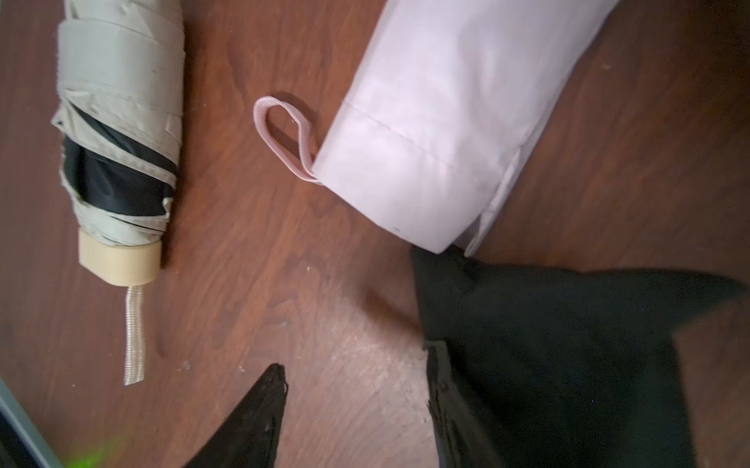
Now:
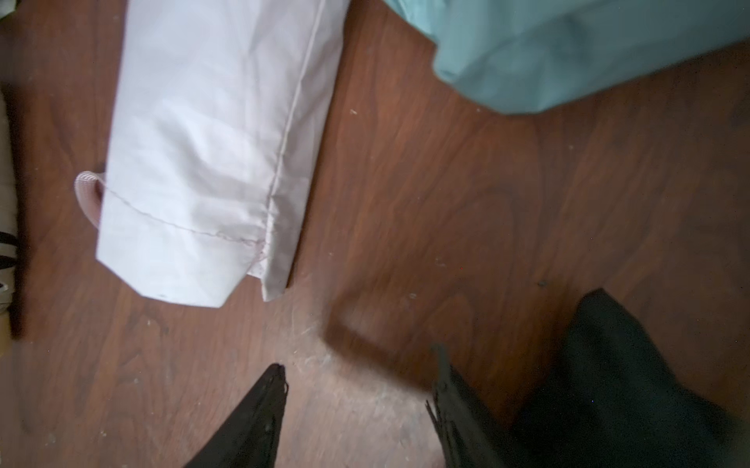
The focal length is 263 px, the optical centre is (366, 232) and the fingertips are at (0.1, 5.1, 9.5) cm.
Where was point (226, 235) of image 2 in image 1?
[474, 178]
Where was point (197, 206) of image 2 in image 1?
[464, 141]
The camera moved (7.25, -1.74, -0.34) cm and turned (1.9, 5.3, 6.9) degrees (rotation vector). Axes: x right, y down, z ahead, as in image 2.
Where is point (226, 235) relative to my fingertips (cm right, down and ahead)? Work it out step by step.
In image 1: (474, 178)
Lens distortion: small
With the camera's turn undone = (474, 178) rotated by (-1.9, -5.3, -6.9) degrees = (440, 178)
Disparity in x = 440 - 226 = 214 px
Pixels from centre = 440 - 366 = 74 px
Depth = (focal length * move right - pixels from centre * move ahead) / disparity = (263 * 7.25 - 74 * (-0.34)) / 214 = (1906.75 - (-25.16)) / 214 = 1931.91 / 214 = 9.0 cm
Right of the camera = (x - centre x) * depth / focal length = (226 - 366) * 9.0 / 263 = -4.8 cm
Down from the camera = (y - centre y) * depth / focal length = (235 - 232) * 9.0 / 263 = 0.1 cm
From the fingertips = (right, down, depth) - fingertips = (-4.8, 0.1, 9.0) - (0.1, 5.1, 9.5) = (-4.9, -5.0, -0.5) cm
Would closing now pinch that exact spot? no
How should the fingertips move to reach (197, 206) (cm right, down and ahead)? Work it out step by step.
In image 1: (464, 141)
Lens distortion: small
With the camera's turn undone = (464, 141) rotated by (-1.9, -5.3, -6.9) degrees = (426, 144)
Disparity in x = 426 - 197 = 229 px
Pixels from centre = 426 - 366 = 60 px
Depth = (focal length * move right - pixels from centre * move ahead) / disparity = (263 * 7.25 - 60 * (-0.34)) / 229 = (1906.75 - (-20.4)) / 229 = 1927.15 / 229 = 8.4 cm
Right of the camera = (x - centre x) * depth / focal length = (197 - 366) * 8.4 / 263 = -5.4 cm
Down from the camera = (y - centre y) * depth / focal length = (206 - 232) * 8.4 / 263 = -0.8 cm
From the fingertips = (right, down, depth) - fingertips = (-5.4, -0.8, 8.4) - (0.1, 5.1, 9.5) = (-5.5, -5.9, -1.1) cm
Would closing now pinch that exact spot? no
